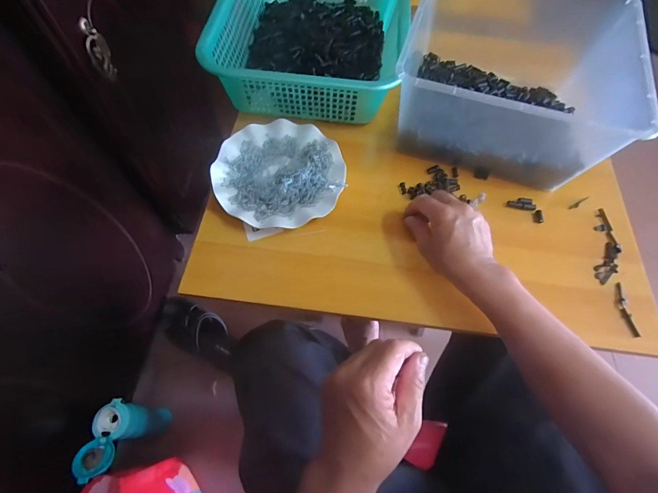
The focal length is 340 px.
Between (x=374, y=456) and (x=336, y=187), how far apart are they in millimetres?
324

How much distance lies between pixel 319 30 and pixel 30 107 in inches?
18.41

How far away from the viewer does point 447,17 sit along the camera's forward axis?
0.695 m

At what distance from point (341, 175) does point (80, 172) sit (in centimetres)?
44.0

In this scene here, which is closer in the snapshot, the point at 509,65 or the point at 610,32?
the point at 610,32

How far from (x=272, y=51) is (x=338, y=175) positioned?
0.290 m

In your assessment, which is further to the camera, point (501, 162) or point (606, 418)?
point (501, 162)

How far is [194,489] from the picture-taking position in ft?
2.304

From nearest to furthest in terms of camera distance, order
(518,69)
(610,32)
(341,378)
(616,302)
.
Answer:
(341,378), (616,302), (610,32), (518,69)

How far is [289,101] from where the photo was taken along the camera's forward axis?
518 millimetres

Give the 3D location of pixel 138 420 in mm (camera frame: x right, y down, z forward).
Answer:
(-361, 330, 652)

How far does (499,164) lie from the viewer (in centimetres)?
49.3

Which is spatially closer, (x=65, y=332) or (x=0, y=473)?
(x=0, y=473)

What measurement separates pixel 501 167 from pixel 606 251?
0.177 meters

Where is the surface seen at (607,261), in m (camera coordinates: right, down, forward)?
(0.371, 0.020, 0.459)

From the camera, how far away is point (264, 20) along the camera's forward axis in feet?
2.143

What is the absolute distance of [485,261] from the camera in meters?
0.385

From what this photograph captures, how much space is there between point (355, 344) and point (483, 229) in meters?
0.504

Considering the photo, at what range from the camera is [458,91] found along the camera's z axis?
1.291 ft

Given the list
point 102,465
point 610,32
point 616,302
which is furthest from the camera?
point 102,465

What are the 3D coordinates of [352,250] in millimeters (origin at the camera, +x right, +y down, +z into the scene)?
(30, 5, 455)

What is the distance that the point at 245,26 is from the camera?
0.604 metres

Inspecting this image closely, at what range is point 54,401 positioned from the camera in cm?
63.0
